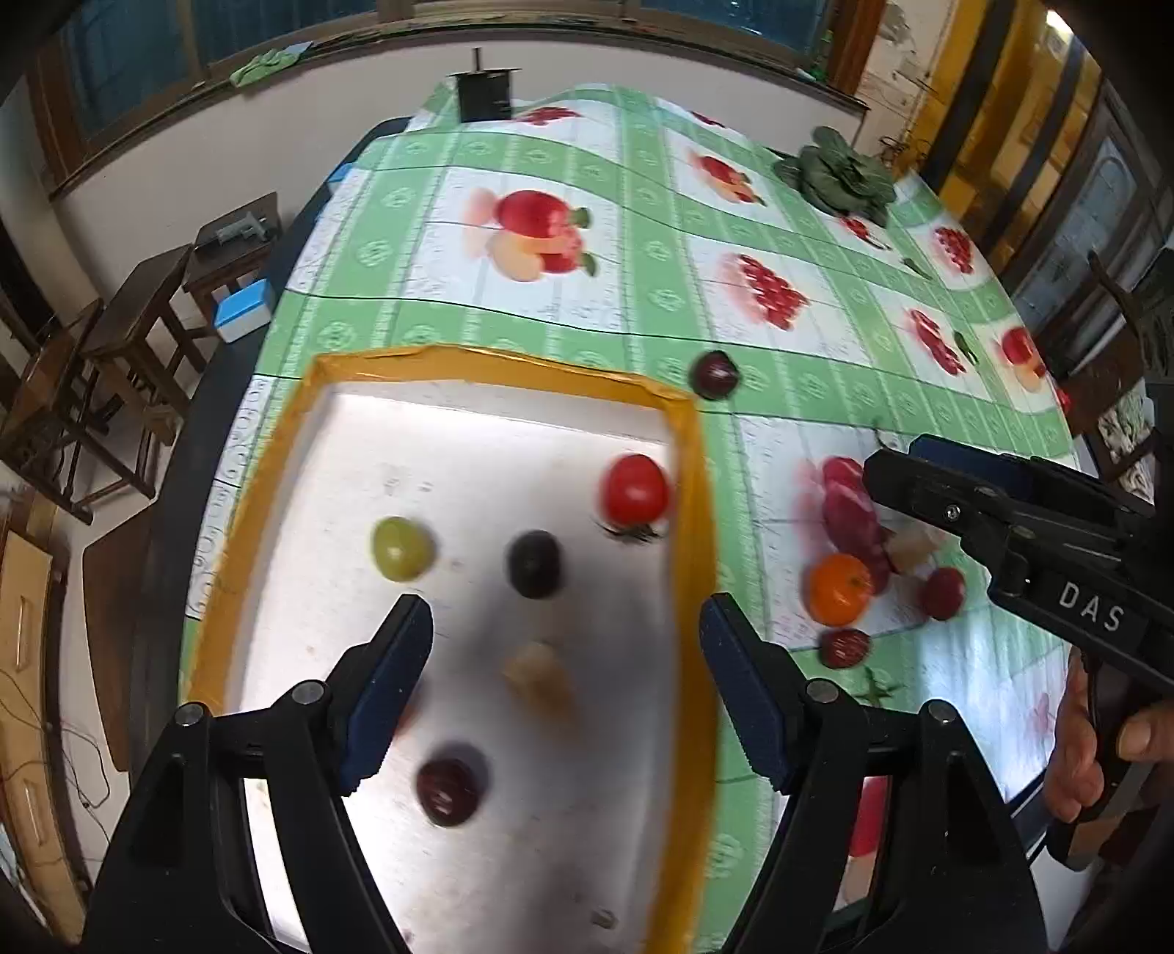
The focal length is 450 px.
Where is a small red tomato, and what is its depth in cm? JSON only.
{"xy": [633, 494], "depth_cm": 19.0}
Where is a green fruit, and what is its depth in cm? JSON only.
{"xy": [401, 544], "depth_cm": 17.2}
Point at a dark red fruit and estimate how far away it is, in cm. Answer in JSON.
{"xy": [841, 647], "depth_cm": 17.4}
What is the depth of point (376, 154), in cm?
27.5
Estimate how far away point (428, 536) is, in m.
0.19
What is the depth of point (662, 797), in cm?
15.1
